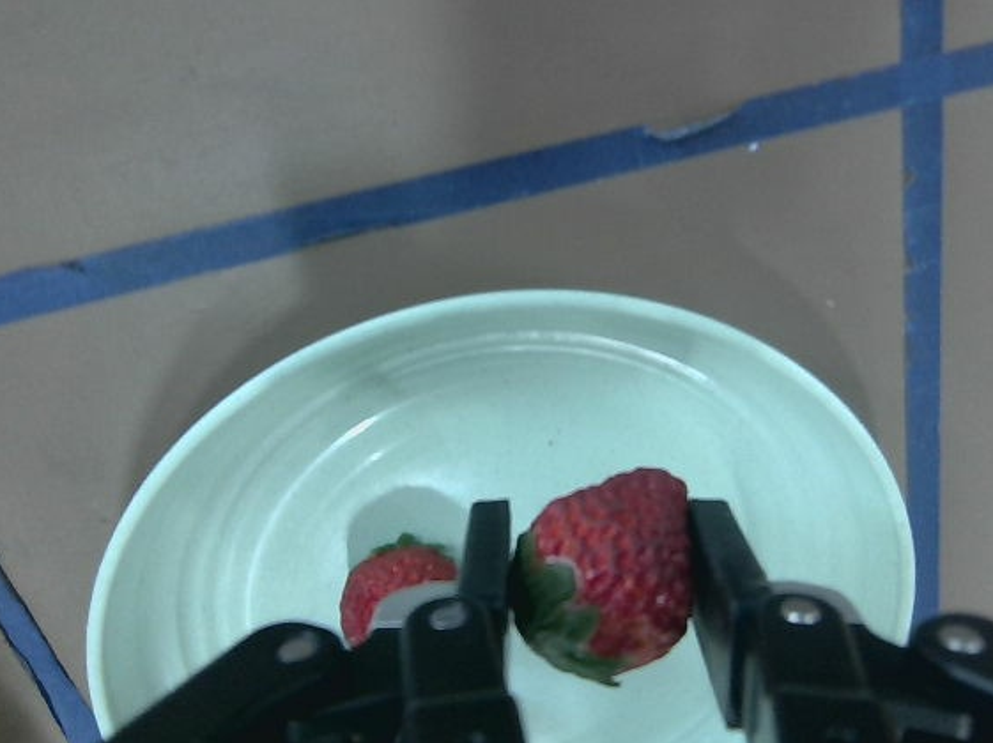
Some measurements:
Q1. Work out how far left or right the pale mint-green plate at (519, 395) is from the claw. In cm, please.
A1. About 2cm to the left, I think.

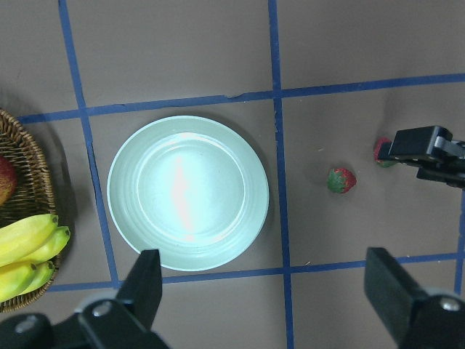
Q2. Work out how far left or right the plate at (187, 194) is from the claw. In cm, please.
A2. About 8cm to the left, I think.

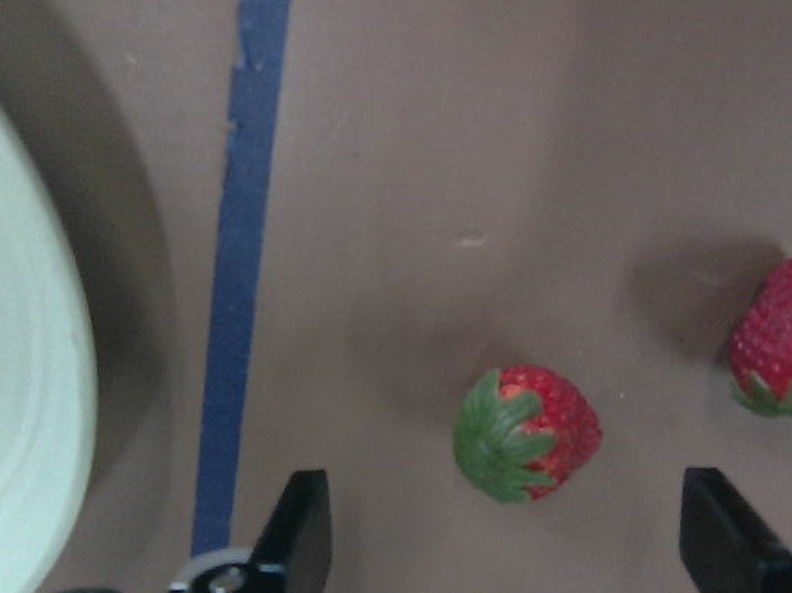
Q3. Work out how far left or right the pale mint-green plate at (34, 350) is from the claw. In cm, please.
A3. About 10cm to the left, I think.

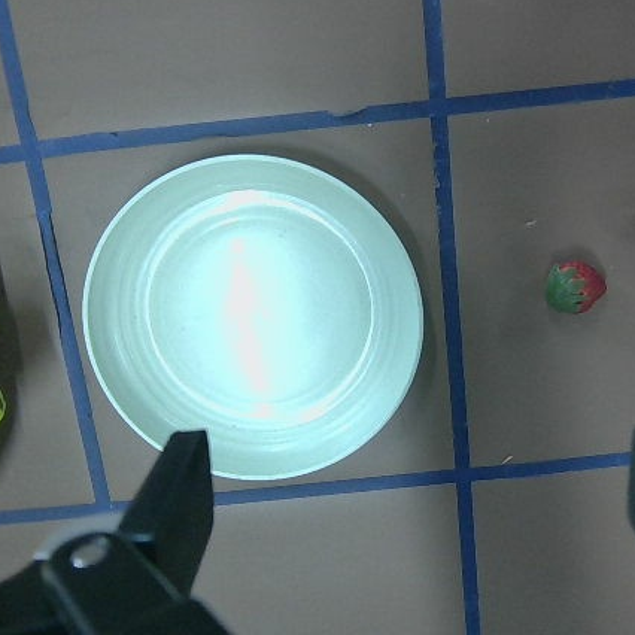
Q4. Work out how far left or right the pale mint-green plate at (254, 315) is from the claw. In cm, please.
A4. About 9cm to the left, I think.

